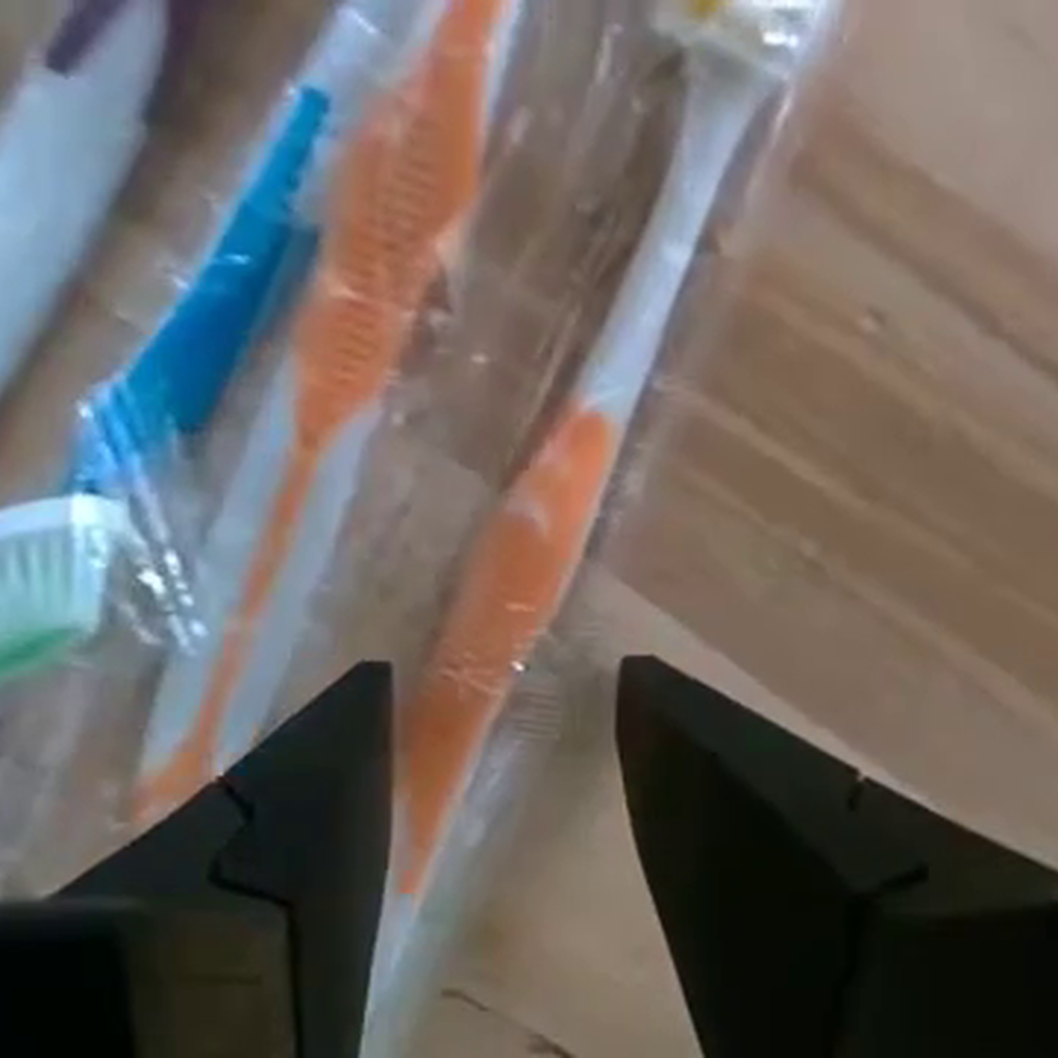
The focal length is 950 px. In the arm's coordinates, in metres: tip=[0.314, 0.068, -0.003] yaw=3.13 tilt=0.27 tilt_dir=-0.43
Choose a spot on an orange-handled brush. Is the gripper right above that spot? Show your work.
Orange-handled brush: at (506, 601)
Going straight down, the gripper lands at: (526, 676)
Gap right in the image ≈ -0.002 m
Gap up in the image ≈ 0.009 m
Image right, in the arm's axes = (cos(yaw), sin(yaw)) = (cos(3.13), sin(3.13)) = (-1.000, 0.012)
Image up, in the arm's axes = (-sin(yaw), cos(yaw)) = (-0.012, -1.000)
Move = gap right × image right + gap up × image up = -0.002 × (-1.000, 0.012) + 0.009 × (-0.012, -1.000) = (0.002, -0.009) m
New position = tip + move = (0.314, 0.068) + (0.002, -0.009) = (0.316, 0.059) m
Distance to move = √(0.002² + (-0.009)²) = 0.009 m
Lined up (within 0.02 m)? 0.009 < 0.02, so yes
